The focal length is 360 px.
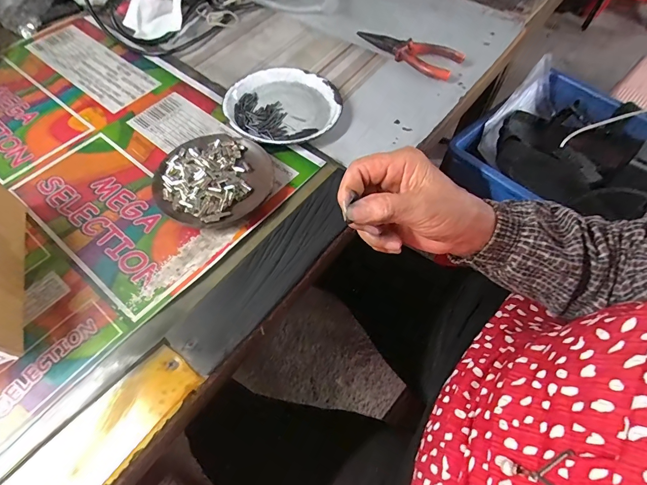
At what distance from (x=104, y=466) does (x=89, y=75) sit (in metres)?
0.45

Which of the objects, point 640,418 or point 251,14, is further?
point 251,14

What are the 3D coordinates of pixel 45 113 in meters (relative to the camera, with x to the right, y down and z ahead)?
(-0.327, -0.153, 0.424)

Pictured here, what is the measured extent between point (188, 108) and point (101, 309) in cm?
25.4

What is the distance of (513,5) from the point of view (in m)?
0.56

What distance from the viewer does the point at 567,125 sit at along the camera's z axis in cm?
60.9

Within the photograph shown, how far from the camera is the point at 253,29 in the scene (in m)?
0.52

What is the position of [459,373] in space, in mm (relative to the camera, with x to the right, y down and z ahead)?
(138, 134, 367)

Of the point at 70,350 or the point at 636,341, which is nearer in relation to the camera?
the point at 636,341

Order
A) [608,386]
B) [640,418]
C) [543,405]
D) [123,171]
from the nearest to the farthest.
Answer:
[640,418]
[608,386]
[543,405]
[123,171]

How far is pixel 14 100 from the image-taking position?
43.5cm

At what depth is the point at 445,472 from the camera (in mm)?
301

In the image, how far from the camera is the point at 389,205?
9.91 inches

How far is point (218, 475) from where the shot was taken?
0.45 m

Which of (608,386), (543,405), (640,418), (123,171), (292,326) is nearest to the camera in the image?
(640,418)

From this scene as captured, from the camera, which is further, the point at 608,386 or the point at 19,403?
the point at 19,403

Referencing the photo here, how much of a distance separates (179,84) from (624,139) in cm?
67.9

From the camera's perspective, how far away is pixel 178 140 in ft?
1.32

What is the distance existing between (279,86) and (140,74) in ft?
0.60

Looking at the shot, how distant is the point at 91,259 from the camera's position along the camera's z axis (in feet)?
1.07

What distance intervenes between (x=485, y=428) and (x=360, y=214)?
0.20 meters

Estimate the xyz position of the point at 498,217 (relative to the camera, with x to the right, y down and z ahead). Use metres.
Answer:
(0.138, -0.020, 0.283)

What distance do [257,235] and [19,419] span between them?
0.22m
